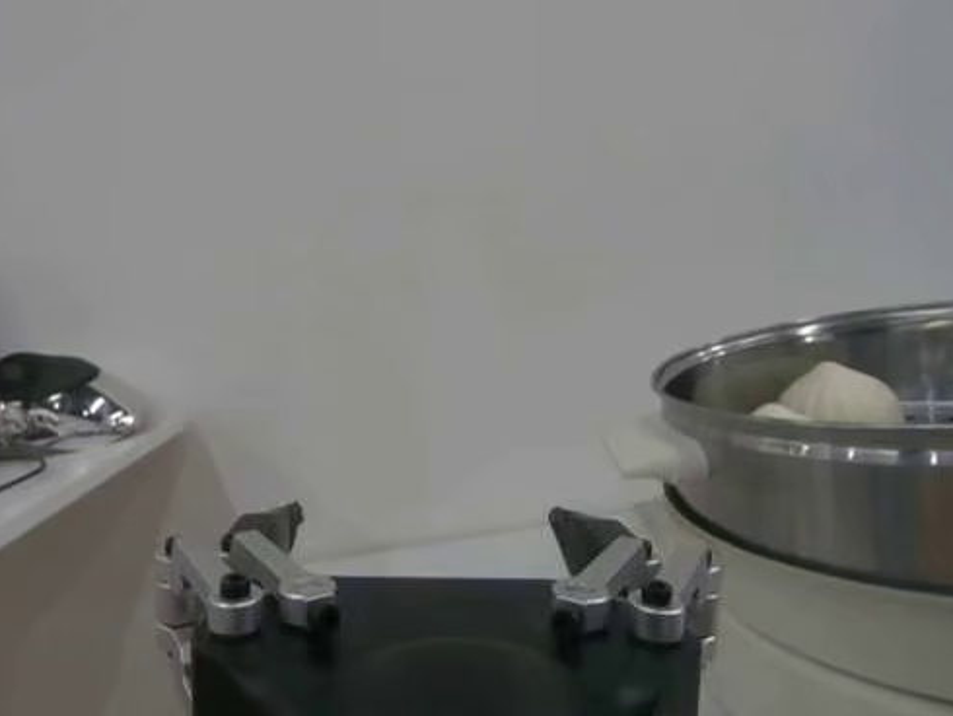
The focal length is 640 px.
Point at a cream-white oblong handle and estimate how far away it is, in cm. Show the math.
Pixel: (654, 454)
Endpoints: (605, 448), (701, 448)
Apparent size = 701 - 605 = 96 px
Physical size: about 5.5 cm
Depth = focal length * physical size / apparent size = 640 * 5.5 / 96 = 36.7 cm
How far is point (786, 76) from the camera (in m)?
0.658
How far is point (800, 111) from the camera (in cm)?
66.1
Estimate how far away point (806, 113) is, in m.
0.660
